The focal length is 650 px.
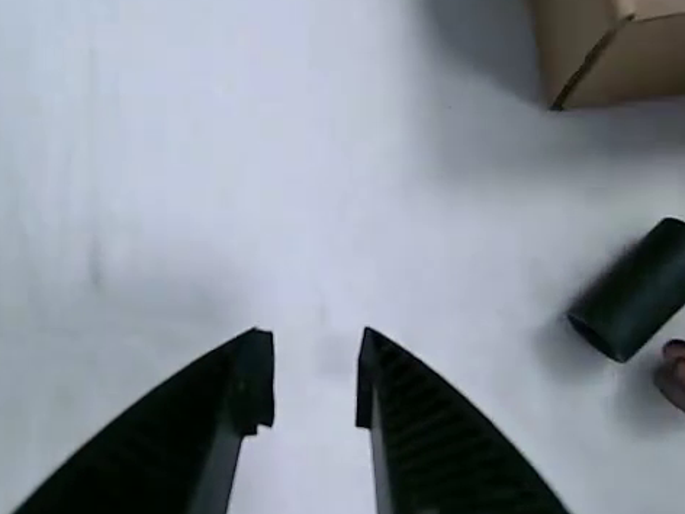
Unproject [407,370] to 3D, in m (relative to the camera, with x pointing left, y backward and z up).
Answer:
(-0.012, -0.124, -0.021)

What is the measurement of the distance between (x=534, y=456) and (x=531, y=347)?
28 mm

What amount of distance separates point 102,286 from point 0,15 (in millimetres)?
96

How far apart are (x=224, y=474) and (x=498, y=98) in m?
0.134

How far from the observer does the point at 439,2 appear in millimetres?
198

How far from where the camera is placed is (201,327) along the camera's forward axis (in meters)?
0.184

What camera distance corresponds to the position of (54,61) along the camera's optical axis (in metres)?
0.202

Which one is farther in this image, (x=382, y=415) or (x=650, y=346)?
(x=650, y=346)

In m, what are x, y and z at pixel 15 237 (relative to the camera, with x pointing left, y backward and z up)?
(0.098, -0.192, 0.006)

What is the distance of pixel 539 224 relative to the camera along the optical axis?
185mm

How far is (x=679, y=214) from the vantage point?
0.183m

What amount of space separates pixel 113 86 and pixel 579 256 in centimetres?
14.6

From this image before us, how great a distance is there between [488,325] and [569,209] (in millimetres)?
40

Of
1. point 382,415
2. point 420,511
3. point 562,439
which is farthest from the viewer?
point 562,439

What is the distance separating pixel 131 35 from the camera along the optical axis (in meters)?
0.202

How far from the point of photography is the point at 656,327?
0.164 metres

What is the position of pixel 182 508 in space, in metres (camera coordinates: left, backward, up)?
(0.021, -0.085, -0.033)

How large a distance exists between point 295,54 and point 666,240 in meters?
0.114

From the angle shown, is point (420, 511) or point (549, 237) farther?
point (549, 237)

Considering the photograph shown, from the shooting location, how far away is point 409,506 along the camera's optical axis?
3.43 inches

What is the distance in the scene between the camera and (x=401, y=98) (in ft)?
0.634

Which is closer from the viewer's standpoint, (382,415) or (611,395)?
(382,415)

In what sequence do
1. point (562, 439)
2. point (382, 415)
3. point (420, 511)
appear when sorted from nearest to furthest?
point (420, 511) < point (382, 415) < point (562, 439)
